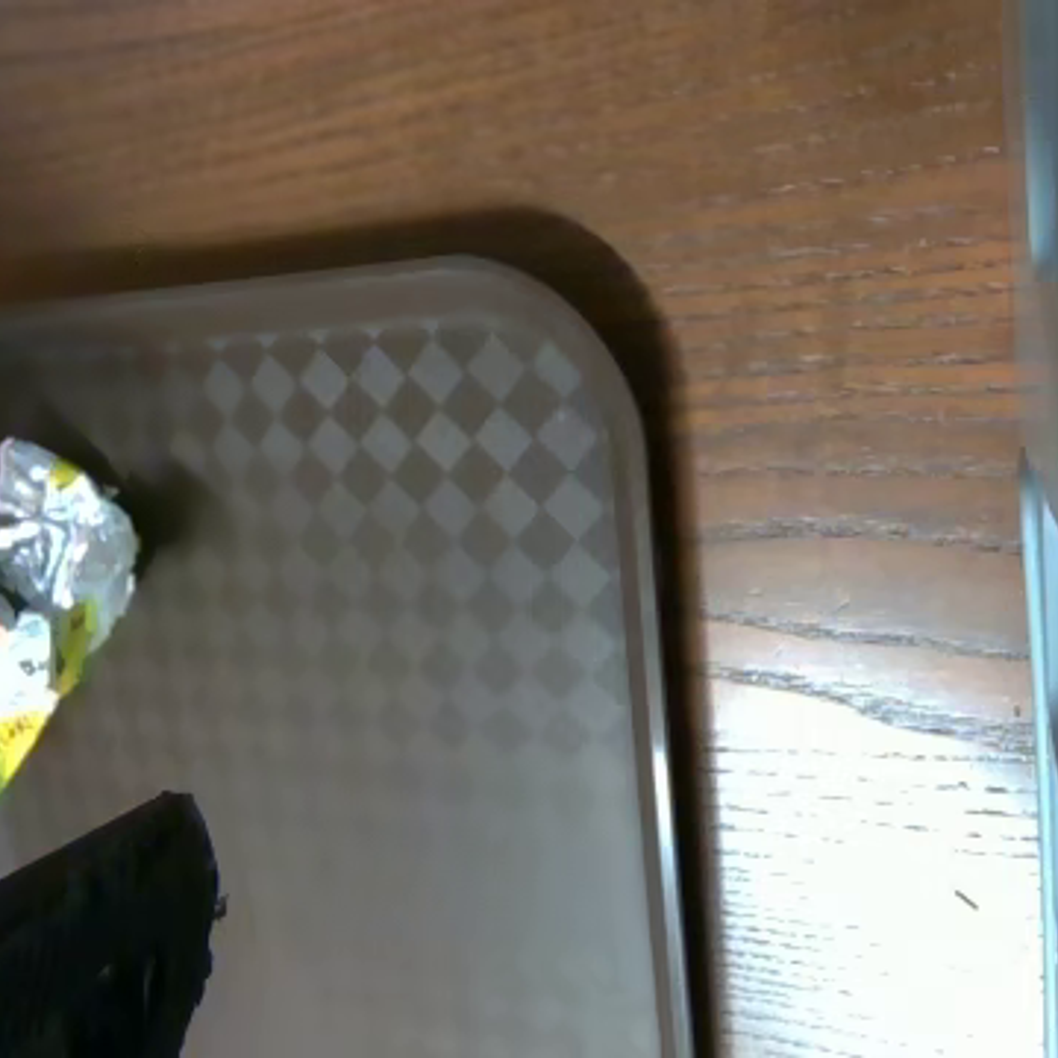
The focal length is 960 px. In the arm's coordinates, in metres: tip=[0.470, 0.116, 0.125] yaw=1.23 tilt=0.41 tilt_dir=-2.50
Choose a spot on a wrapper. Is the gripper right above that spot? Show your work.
Wrapper: pixel (36, 586)
Going straight down, the gripper lands at: (868, 567)
Error right in the picture ≈ -0.236 m
Error up in the picture ≈ -0.022 m
Picture right, in the arm's axes = (cos(yaw), sin(yaw)) = (cos(1.23), sin(1.23)) = (0.334, 0.942)
Picture up, in the arm's axes = (-sin(yaw), cos(yaw)) = (-0.942, 0.334)
Move = error right · picture right + error up · picture up = -0.236 · (0.334, 0.942) + (-0.022) · (-0.942, 0.334) = (-0.058, -0.230) m
Target = tip + move = (0.470, 0.116) + (-0.058, -0.230) = (0.412, -0.114) m
Distance to move = √((-0.058)² + (-0.230)²) = 0.237 m
Lined up (within 0.02 m)? 0.237 ≥ 0.02, so no
